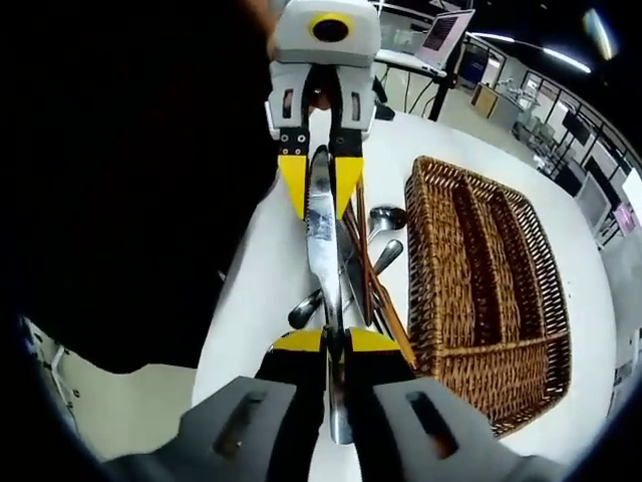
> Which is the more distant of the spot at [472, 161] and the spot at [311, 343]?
The spot at [472, 161].
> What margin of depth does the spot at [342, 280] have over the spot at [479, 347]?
About 84 mm.
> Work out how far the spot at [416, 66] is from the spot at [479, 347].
About 612 mm.
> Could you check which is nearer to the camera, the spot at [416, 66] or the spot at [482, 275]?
The spot at [482, 275].
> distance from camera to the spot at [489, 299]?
About 173 mm.
